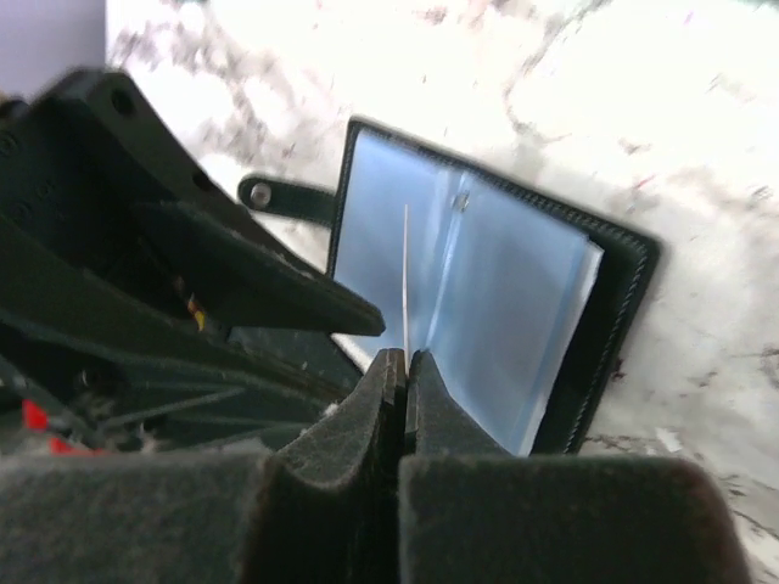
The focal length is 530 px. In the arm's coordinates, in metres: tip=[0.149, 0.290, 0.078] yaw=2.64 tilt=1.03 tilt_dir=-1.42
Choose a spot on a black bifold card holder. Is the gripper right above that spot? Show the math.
Black bifold card holder: at (517, 274)
Going straight down, the gripper lands at: (511, 337)
Gap right in the image ≈ 0.002 m
Gap up in the image ≈ 0.022 m
Image right, in the arm's axes = (cos(yaw), sin(yaw)) = (cos(2.64), sin(2.64)) = (-0.877, 0.481)
Image up, in the arm's axes = (-sin(yaw), cos(yaw)) = (-0.481, -0.877)
Move = gap right × image right + gap up × image up = 0.002 × (-0.877, 0.481) + 0.022 × (-0.481, -0.877) = (-0.012, -0.018) m
Goal = tip + move = (0.149, 0.290) + (-0.012, -0.018) = (0.137, 0.272) m
Distance to move = √((-0.012)² + (-0.018)²) = 0.022 m
Lined up (within 0.02 m)? 0.022 ≥ 0.02, so no
